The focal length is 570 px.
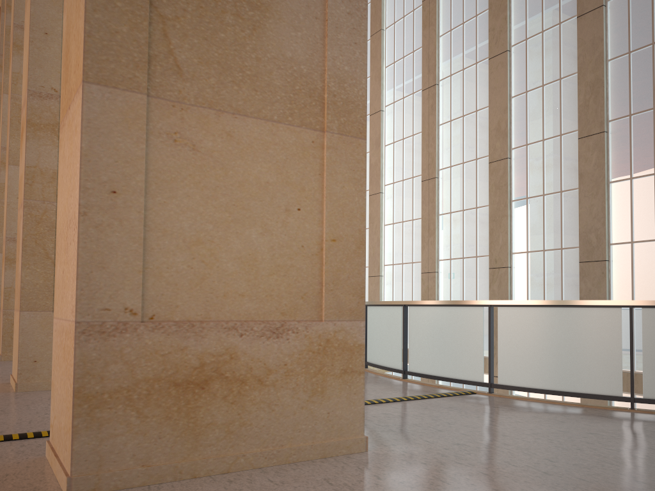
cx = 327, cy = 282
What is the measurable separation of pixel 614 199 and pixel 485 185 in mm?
4671

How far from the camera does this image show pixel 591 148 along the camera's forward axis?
15609mm

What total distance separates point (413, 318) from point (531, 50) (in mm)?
10550

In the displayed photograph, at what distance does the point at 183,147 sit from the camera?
17.6ft

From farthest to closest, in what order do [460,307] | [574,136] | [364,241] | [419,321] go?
[574,136]
[419,321]
[460,307]
[364,241]

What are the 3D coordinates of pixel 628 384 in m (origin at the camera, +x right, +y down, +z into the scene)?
(7.76, 2.63, 14.59)

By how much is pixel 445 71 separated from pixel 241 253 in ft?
58.2

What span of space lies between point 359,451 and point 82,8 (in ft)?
16.8

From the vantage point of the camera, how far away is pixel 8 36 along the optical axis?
72.4 ft

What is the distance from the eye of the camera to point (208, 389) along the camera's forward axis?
5.38 m

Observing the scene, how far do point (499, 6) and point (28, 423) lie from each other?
18279 mm

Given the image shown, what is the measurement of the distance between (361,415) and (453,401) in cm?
392

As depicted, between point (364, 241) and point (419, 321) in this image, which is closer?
point (364, 241)

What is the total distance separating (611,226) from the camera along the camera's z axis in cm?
1522

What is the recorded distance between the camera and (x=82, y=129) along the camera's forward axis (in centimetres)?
486

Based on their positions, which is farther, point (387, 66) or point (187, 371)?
point (387, 66)

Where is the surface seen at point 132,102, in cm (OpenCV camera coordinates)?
(-175, -162, 509)

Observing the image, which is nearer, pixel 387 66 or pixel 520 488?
pixel 520 488

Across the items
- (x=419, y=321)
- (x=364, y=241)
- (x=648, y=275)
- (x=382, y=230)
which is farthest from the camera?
(x=382, y=230)

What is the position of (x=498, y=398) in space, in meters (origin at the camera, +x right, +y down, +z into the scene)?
(3.07, 2.08, 10.16)

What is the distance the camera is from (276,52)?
5921mm

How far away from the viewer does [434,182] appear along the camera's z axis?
2093 centimetres

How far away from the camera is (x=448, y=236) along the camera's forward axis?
2044 cm
